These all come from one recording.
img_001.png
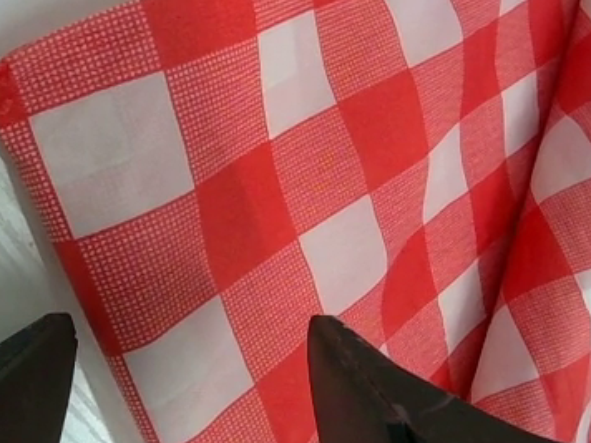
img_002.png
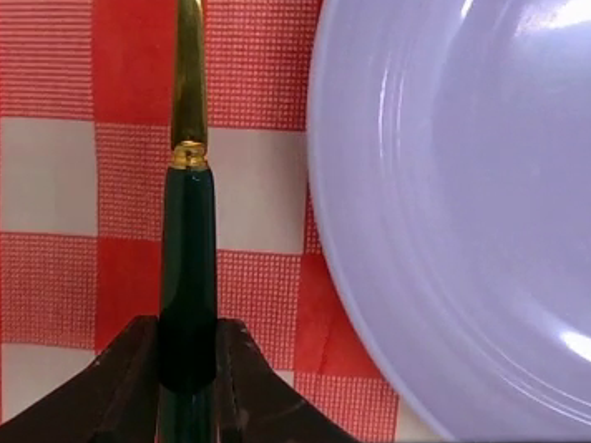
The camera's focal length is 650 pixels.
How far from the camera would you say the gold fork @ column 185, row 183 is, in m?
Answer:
0.135 m
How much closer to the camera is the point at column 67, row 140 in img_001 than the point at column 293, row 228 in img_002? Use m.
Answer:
0.039 m
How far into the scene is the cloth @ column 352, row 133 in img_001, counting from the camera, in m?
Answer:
0.205 m
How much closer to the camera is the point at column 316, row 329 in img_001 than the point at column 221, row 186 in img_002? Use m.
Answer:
0.032 m
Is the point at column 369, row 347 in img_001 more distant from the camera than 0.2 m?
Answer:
no
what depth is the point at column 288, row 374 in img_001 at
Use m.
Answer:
0.186 m
